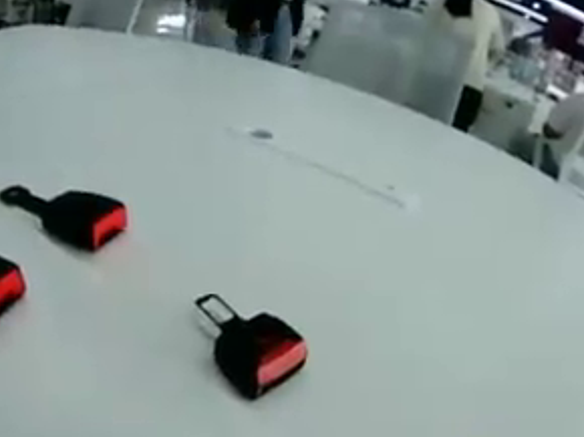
farther one between the surface at (198, 190) and the surface at (148, 105): surface at (148, 105)
the surface at (45, 295) distance from viewpoint (centimeters): 27.7
the surface at (186, 403) ↔ the surface at (214, 419) distance (centimeters): 2.0
the surface at (214, 419) z distance from camera (centimeters): 23.0
